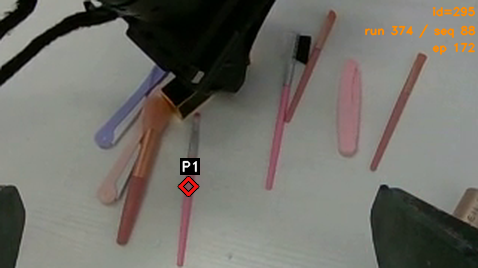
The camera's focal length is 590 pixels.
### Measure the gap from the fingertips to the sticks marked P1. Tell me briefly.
Straight-line range from the fingertips to the sticks marked P1: 286 millimetres.

